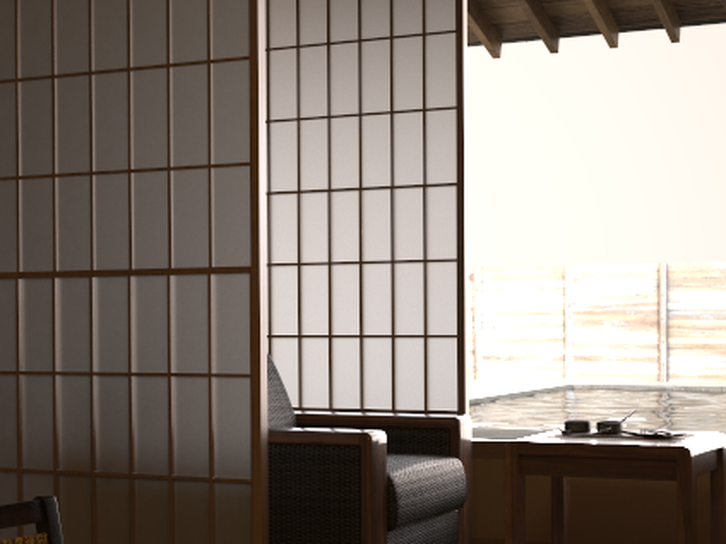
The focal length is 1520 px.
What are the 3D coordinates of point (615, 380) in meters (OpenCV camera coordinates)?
(1.92, 0.83, 11.68)

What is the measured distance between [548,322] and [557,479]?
7075mm

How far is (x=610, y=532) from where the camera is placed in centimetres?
547

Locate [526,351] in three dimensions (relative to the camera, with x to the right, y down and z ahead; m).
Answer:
(1.28, 0.63, 11.97)

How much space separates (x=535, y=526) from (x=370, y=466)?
4.50ft

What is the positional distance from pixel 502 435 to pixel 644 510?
0.99 metres

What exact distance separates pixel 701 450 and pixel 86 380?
410 centimetres

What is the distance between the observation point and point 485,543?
18.6 feet

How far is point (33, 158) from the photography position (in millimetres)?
8243

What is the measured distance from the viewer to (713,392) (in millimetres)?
10528

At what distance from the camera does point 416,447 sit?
515 centimetres

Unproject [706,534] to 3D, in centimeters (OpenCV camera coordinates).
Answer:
(119, 92, 534)

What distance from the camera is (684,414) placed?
26.6ft

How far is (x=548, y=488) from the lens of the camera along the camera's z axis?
5.57 meters

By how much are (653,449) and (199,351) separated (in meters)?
3.92

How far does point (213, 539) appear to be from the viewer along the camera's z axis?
167 inches

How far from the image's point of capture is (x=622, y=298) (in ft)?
38.3
